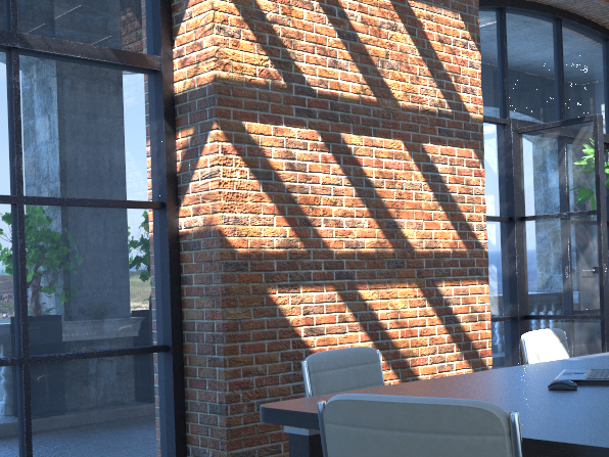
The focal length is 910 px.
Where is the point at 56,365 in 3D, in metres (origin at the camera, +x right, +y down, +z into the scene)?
(-1.32, 0.73, 4.86)

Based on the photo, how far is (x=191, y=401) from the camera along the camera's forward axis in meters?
5.22

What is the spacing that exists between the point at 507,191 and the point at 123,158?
364 centimetres

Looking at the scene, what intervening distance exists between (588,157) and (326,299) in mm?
2871

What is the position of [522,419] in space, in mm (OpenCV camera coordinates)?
(594, 520, 2420)

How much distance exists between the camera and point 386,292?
5.89 m

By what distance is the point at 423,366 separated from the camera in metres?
6.07

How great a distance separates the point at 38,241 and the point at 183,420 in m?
1.32

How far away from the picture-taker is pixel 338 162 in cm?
568

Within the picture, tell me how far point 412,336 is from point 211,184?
1824 mm

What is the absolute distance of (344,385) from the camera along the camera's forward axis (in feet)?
12.2

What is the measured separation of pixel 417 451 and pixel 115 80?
3665 millimetres

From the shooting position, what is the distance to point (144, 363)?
5207 mm

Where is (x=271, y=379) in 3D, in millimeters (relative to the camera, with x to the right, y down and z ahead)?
(-191, 874, 5197)

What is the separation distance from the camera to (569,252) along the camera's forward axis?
7.28m

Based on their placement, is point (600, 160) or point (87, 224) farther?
point (600, 160)

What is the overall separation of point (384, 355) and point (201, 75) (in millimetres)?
2113

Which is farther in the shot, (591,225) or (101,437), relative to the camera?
(591,225)

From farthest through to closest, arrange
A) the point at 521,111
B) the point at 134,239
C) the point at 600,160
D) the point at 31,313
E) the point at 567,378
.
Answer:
1. the point at 521,111
2. the point at 600,160
3. the point at 134,239
4. the point at 31,313
5. the point at 567,378

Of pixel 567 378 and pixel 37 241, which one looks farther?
pixel 37 241

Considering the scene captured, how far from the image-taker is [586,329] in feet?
23.5

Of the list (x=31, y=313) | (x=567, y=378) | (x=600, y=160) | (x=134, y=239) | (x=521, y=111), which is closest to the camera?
(x=567, y=378)

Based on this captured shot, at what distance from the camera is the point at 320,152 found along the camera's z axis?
5.58 m
